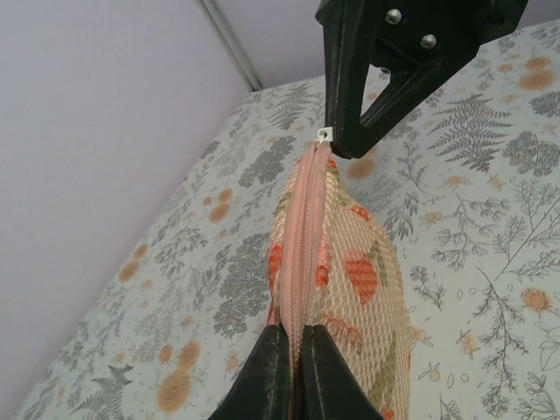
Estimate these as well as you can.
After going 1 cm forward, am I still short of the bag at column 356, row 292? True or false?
true
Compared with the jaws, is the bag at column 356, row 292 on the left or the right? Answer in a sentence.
With the gripper as reference, the bag at column 356, row 292 sits to the right.
